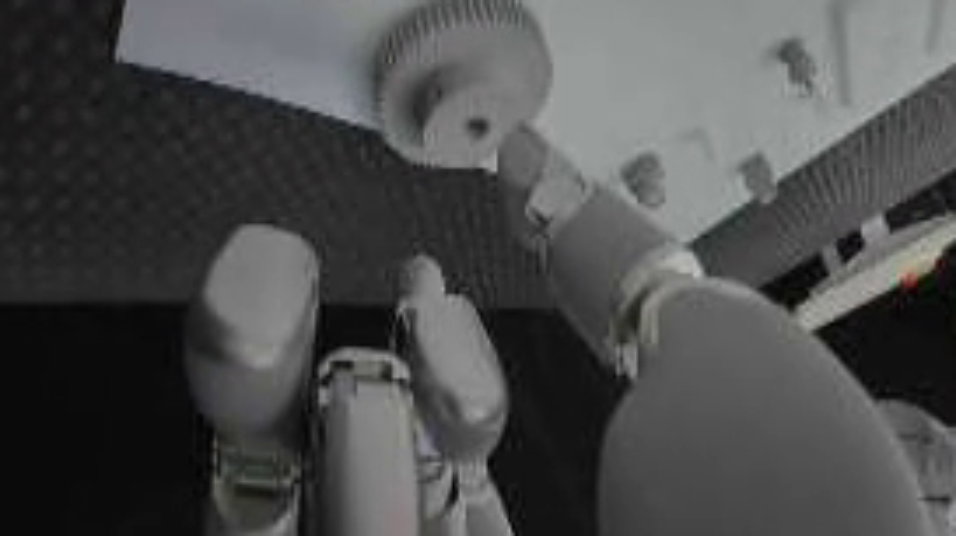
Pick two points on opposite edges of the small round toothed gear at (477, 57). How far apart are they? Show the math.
Physical span ≈ 5.7 cm
Edges: (390, 145), (526, 9)
Span in pixels = √((526 - 390)² + (145 - 9)²) = 192 px
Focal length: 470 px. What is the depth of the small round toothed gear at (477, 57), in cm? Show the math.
Distance = focal length × physical span / span in pixels = 470 × 5.7 / 192 = 14.0 cm
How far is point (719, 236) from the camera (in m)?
0.427
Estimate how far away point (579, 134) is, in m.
0.205
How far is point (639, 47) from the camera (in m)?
0.167
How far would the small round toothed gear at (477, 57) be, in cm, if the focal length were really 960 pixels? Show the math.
Distance = focal length × physical span / span in pixels = 960 × 5.7 / 192 = 28.5 cm
